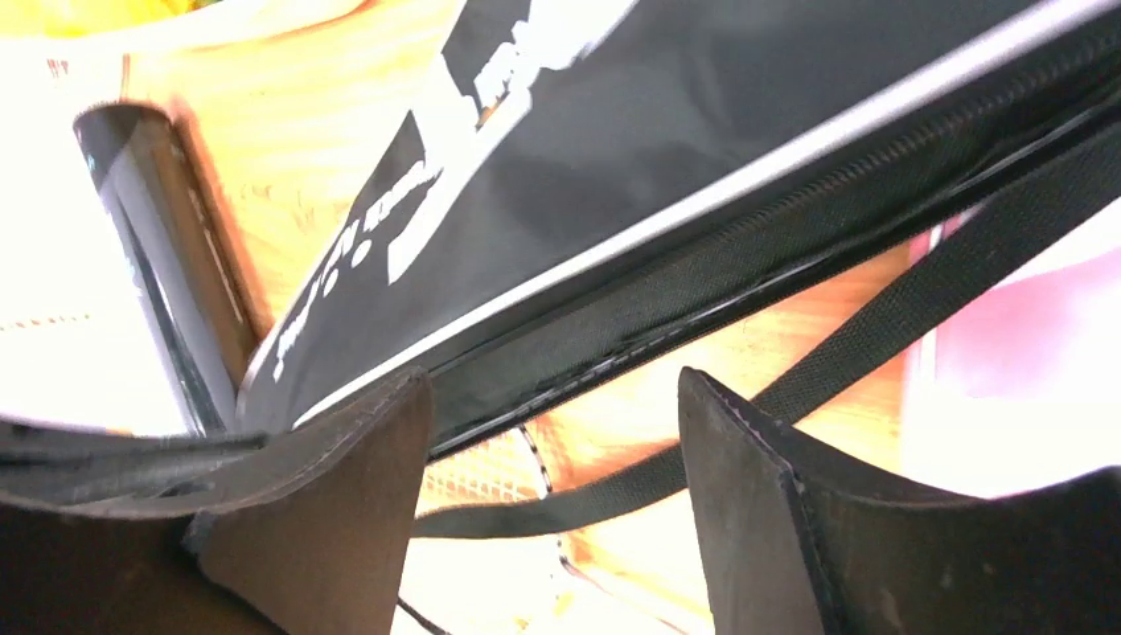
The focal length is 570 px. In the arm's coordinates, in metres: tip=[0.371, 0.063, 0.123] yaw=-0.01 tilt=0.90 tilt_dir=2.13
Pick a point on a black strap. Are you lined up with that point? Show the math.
Black strap: at (846, 359)
Going straight down, the gripper lands at: (682, 326)
Offset right in the picture ≈ 0.062 m
Offset up in the picture ≈ -0.006 m
Picture right, in the arm's axes = (cos(yaw), sin(yaw)) = (cos(-0.01), sin(-0.01)) = (1.000, -0.010)
Picture up, in the arm's axes = (-sin(yaw), cos(yaw)) = (0.010, 1.000)
Move = offset right × picture right + offset up × picture up = 0.062 × (1.000, -0.010) + (-0.006) × (0.010, 1.000) = (0.062, -0.007) m
Goal = tip + move = (0.371, 0.063) + (0.062, -0.007) = (0.433, 0.056) m
Distance to move = √(0.062² + (-0.007)²) = 0.062 m
Lined up (within 0.02 m)? 0.062 ≥ 0.02, so no
